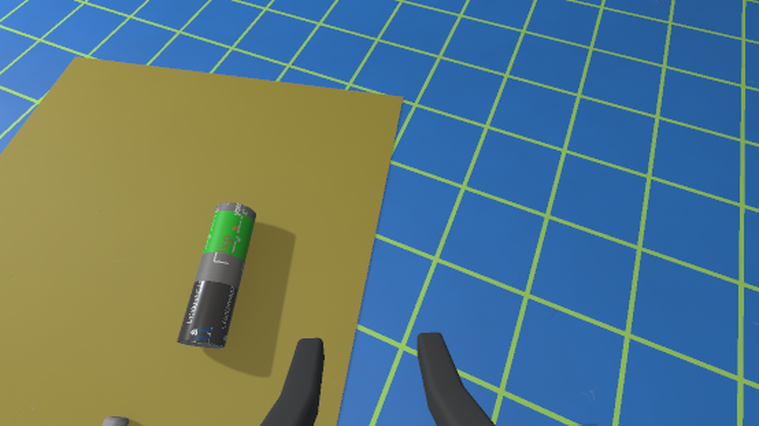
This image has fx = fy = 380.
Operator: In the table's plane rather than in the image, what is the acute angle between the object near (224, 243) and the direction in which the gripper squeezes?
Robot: 83°
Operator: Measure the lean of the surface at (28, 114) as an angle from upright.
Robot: 87°
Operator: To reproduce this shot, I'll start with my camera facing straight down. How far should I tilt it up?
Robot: 27°
